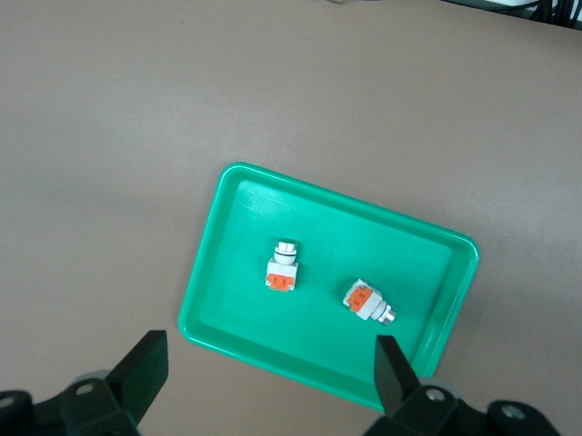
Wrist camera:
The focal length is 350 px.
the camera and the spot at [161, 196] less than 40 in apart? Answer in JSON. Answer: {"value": true}
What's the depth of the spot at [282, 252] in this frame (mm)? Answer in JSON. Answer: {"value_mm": 444}
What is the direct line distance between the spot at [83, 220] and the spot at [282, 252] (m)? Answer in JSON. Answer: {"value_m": 0.29}
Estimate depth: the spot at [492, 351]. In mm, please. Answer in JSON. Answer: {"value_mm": 458}
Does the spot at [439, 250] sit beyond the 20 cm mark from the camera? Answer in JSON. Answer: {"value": true}
